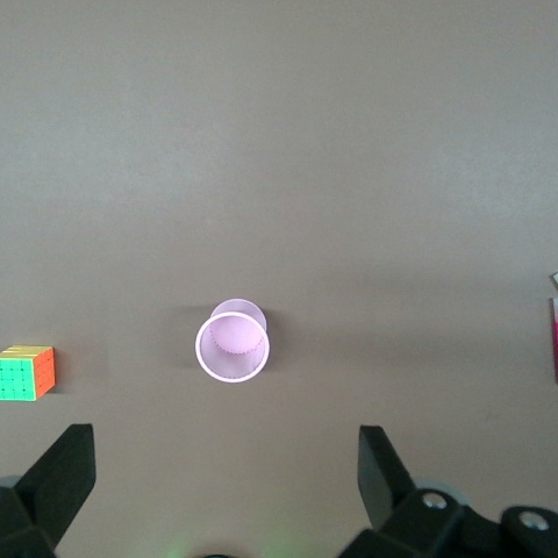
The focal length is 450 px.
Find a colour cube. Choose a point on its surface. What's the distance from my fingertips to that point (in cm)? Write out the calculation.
Where the fingertips would meet: pixel (227, 454), depth ~ 16.4 cm
Colour cube: pixel (23, 371), depth ~ 61.7 cm
Forward = object depth - fingertip depth = 61.7 - 16.4 = 45.3 cm
Right of the fingertips ~ -30.9 cm
Down from the fingertips ~ 5.8 cm
Straight-line distance = sqrt(forward**2 + right**2 + down**2) = sqrt(45.3**2 + (-30.9)**2 + 5.8**2) = 55.1 cm
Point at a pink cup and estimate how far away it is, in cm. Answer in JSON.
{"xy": [233, 345], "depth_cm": 64.1}
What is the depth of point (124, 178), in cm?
62.6
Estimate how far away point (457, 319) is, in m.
0.640
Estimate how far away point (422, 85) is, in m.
0.593
